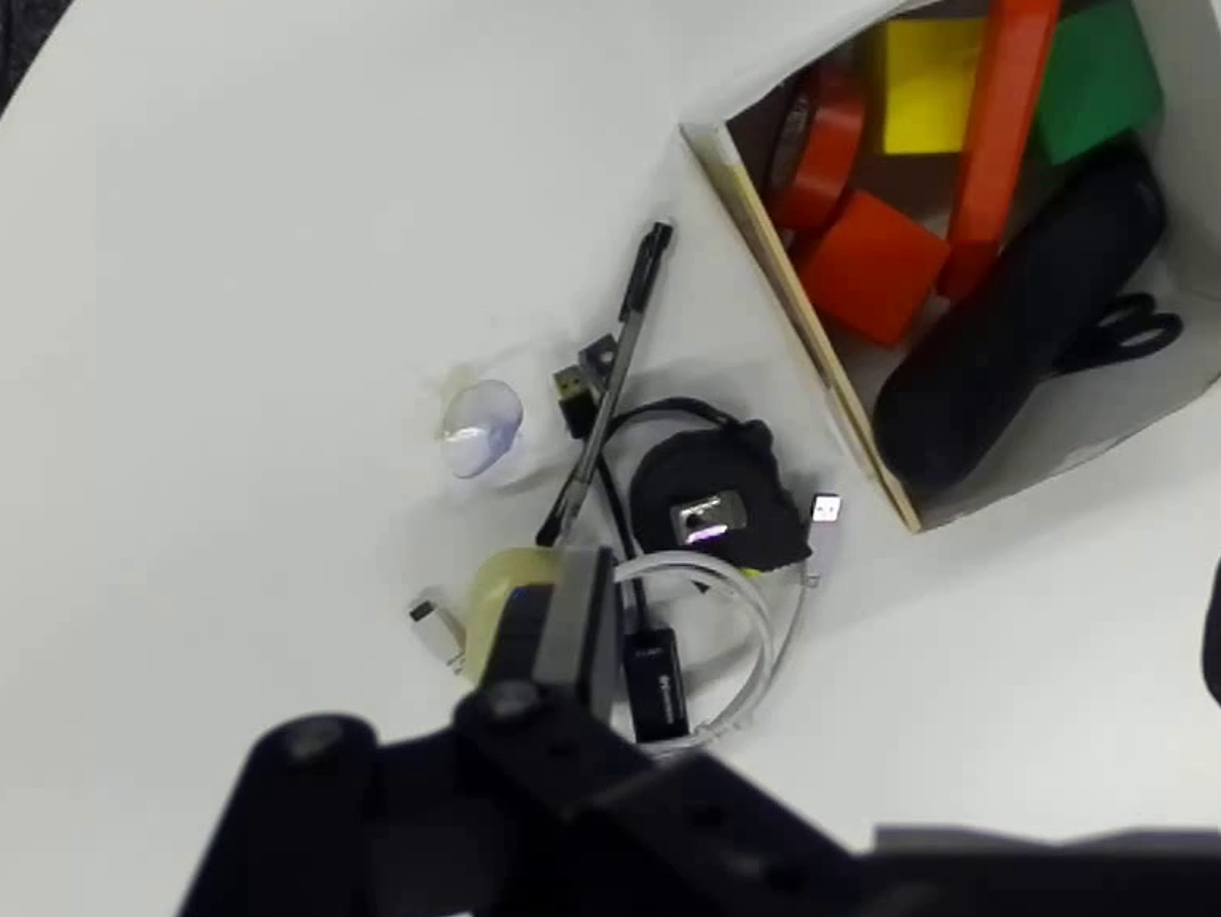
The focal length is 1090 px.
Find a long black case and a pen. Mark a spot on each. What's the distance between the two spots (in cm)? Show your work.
Long black case: pixel (1025, 322), depth ≈ 42.7 cm
Pen: pixel (628, 337), depth ≈ 48.0 cm
Gap across the image ≈ 15.8 cm
Depth gap = 48.0 - 42.7 = 5.3 cm
Distance = √(gap across the image² + depth gap²) = √(15.8² + 5.3²) = 16.7 cm
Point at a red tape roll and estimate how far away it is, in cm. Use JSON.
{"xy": [823, 145], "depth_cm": 40.9}
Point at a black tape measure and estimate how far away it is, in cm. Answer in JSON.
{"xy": [668, 482], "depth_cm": 47.9}
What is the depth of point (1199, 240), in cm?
46.7
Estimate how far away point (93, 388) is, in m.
0.470
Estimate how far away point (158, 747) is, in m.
0.523
